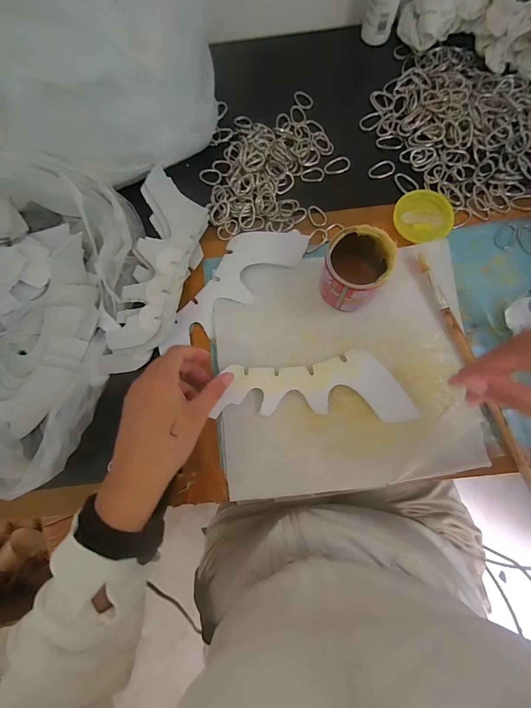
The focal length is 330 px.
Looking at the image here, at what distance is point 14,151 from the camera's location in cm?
34.6

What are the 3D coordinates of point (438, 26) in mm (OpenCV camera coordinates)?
(209, -397, 395)

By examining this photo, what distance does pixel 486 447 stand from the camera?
34.3 cm

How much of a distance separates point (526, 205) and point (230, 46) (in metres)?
0.42

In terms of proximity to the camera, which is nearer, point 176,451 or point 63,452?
point 176,451

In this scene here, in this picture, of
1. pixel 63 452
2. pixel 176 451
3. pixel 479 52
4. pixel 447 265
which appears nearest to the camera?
pixel 176 451

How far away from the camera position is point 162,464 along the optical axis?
264 millimetres

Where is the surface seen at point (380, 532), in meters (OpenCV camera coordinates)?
(0.133, 0.206, 0.375)

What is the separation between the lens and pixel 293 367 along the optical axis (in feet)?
1.16

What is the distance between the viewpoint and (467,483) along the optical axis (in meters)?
1.06

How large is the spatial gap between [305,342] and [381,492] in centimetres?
24.3

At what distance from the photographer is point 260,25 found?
415 millimetres

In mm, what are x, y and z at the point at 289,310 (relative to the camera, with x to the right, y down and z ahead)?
(27, -49, 371)

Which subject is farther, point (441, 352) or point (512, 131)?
point (512, 131)

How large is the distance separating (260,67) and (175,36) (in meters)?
0.17

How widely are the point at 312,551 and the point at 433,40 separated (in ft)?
2.09

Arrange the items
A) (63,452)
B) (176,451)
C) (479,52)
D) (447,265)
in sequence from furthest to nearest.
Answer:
(479,52) > (447,265) > (63,452) > (176,451)

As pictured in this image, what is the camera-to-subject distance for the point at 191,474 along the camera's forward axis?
349mm

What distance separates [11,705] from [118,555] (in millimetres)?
111

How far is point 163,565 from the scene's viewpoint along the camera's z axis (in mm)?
949

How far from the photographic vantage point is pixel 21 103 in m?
0.34

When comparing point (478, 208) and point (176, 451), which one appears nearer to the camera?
point (176, 451)

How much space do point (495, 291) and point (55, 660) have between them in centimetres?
49.3
